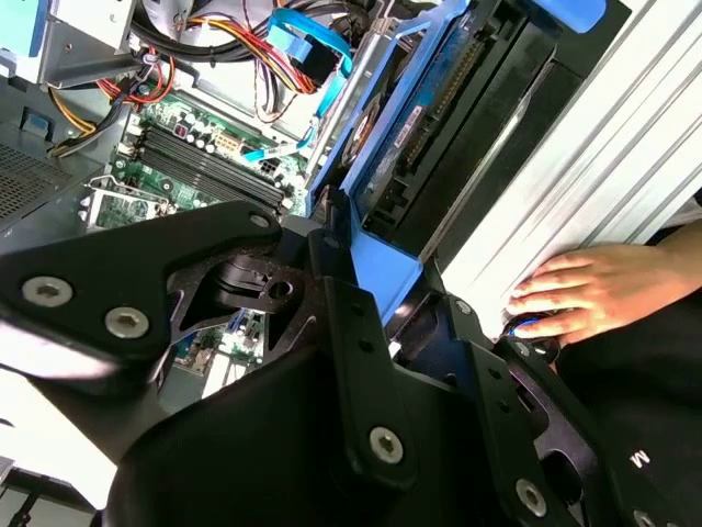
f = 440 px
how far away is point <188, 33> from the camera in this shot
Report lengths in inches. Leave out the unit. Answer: 13.3
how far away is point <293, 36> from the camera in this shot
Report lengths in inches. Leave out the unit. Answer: 7.3
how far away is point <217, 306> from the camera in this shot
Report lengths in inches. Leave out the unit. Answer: 4.5
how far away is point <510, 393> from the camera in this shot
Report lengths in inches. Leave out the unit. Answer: 3.7
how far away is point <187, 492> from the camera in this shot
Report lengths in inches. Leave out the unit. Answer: 2.1
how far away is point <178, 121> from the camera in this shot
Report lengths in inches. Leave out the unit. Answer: 14.6
